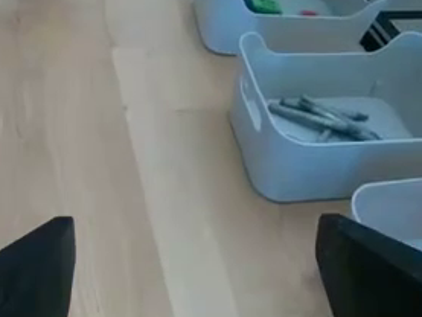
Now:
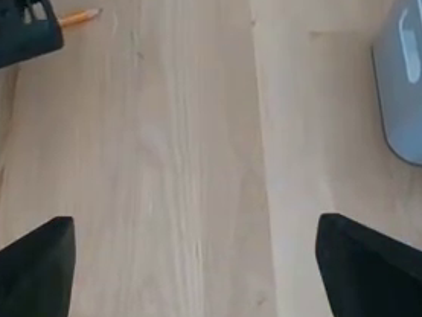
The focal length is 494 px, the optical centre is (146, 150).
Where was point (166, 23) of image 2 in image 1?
[49, 117]
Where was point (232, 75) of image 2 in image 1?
[112, 151]
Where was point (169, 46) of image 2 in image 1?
[53, 135]
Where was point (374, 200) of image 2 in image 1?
[252, 237]
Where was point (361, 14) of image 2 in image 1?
[215, 92]
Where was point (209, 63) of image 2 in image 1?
[91, 144]
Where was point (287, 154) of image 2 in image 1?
[170, 210]
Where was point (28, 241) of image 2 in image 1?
on the gripper
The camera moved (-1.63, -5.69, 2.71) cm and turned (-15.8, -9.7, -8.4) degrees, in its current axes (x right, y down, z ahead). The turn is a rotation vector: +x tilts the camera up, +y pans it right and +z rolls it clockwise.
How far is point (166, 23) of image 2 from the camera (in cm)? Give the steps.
Same point in image 1: (49, 117)
Lens distortion: small
Without the rotation = (49, 117) rotated by (15.8, 9.7, 8.4) degrees = (147, -33)
Shift in y = -33 − 23 = -56 px
Pixels from centre = -33 − 150 = -183 px
Depth = (focal length × move down − pixels from centre × move ahead) ÷ shift = (494 × (-5.69) − (-183) × 2.71) ÷ (-56) = (-2810.86 − (-495.93)) ÷ (-56) = -2314.93 ÷ (-56) = 41.3 cm
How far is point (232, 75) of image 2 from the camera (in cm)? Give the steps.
Same point in image 1: (112, 151)
Lens distortion: small
Without the rotation = (112, 151) rotated by (15.8, 9.7, 8.4) degrees = (207, 12)
Shift in y = 12 − 75 = -63 px
Pixels from centre = 12 − 150 = -138 px
Depth = (focal length × move down − pixels from centre × move ahead) ÷ shift = (494 × (-5.69) − (-138) × 2.71) ÷ (-63) = (-2810.86 − (-373.98)) ÷ (-63) = -2436.88 ÷ (-63) = 38.7 cm
